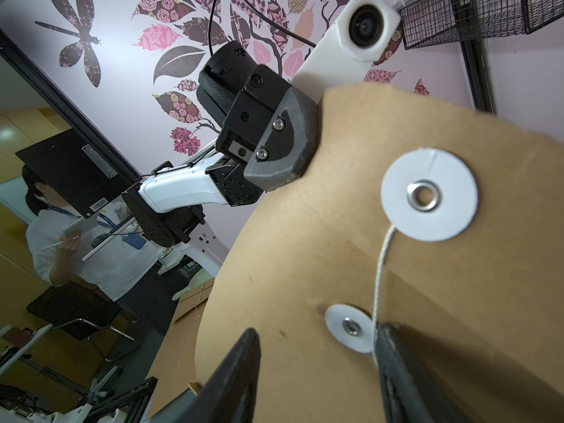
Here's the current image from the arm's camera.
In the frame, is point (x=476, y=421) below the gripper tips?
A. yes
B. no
A
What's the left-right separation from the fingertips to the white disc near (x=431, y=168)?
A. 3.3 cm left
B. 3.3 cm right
B
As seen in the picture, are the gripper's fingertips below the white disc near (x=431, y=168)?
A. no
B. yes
B
